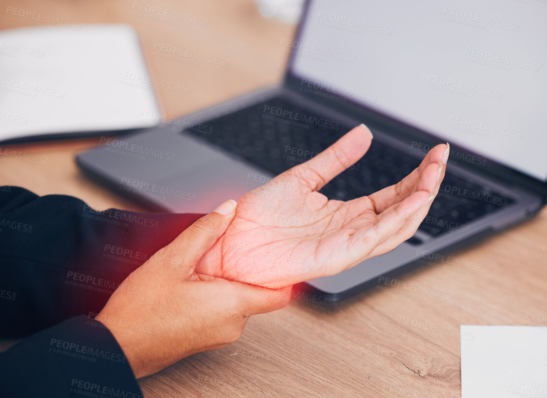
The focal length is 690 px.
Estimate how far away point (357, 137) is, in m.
0.426
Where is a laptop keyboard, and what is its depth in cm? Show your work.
Location: (370, 174)
Endpoints: (185, 130), (491, 212)
Size in pixels = √((491 − 185)² + (212 − 130)²) = 317 px
Real size ≈ 23.5 cm
Distance = focal length × real size / size in pixels = 690 × 23.5 / 317 = 51.2 cm
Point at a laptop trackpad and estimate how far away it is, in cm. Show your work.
Location: (209, 185)
Endpoints: (158, 197), (271, 176)
Size in pixels = √((271 − 158)² + (197 − 176)²) = 115 px
Real size ≈ 8.0 cm
Distance = focal length × real size / size in pixels = 690 × 8.0 / 115 = 48.0 cm
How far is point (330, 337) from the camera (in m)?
0.399
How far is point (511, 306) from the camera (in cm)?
42.8
